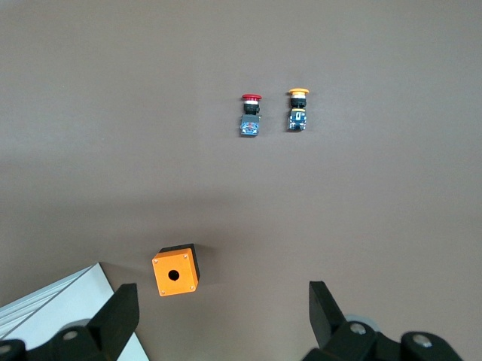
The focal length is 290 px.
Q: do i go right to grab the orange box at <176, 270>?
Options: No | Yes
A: No
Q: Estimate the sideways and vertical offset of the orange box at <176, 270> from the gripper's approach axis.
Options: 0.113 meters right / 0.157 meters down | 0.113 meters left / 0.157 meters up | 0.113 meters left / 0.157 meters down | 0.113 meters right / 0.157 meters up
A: 0.113 meters left / 0.157 meters down
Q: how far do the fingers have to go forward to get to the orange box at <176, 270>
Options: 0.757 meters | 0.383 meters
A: 0.383 meters
